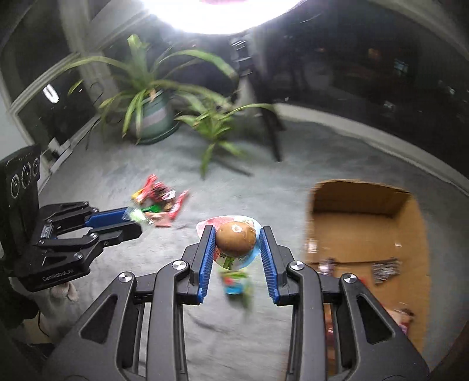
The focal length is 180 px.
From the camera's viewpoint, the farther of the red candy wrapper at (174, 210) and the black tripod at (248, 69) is the red candy wrapper.
